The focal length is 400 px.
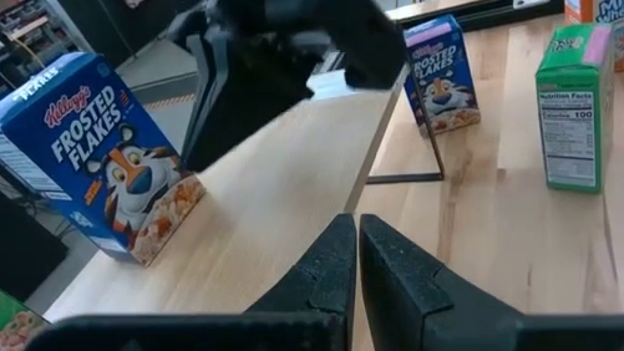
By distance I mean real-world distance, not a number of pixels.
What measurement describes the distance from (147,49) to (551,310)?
5.609 meters

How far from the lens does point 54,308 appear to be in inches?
10.94

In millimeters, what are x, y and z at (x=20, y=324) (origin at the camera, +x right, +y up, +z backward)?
(-147, -75, -207)

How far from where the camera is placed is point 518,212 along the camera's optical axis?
0.358m

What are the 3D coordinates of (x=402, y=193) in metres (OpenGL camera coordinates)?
(0.098, -0.019, -0.433)

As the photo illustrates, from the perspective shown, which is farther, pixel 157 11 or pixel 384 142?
pixel 157 11

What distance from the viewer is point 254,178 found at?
29.6 cm

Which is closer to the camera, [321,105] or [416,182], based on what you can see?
[321,105]

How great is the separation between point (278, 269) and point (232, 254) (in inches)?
1.53

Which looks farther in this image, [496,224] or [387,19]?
[496,224]

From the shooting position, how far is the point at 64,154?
0.226 metres

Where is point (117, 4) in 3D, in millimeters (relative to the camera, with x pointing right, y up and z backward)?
(-2294, 2024, -4702)

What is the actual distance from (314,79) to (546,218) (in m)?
0.239

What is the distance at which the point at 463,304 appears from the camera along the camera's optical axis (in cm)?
6.1

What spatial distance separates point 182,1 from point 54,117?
5913 mm

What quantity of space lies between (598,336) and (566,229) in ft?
1.130

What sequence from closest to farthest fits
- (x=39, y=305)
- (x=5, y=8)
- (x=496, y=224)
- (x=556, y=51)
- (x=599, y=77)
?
(x=599, y=77) → (x=556, y=51) → (x=496, y=224) → (x=39, y=305) → (x=5, y=8)

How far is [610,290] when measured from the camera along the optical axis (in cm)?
28.0

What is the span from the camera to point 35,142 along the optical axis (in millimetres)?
214

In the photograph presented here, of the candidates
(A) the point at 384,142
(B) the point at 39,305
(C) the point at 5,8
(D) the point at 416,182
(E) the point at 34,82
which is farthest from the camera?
(C) the point at 5,8

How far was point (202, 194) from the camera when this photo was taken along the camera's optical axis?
30.7 cm

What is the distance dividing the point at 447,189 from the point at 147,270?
28.9 cm

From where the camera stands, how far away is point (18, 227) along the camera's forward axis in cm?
211.8
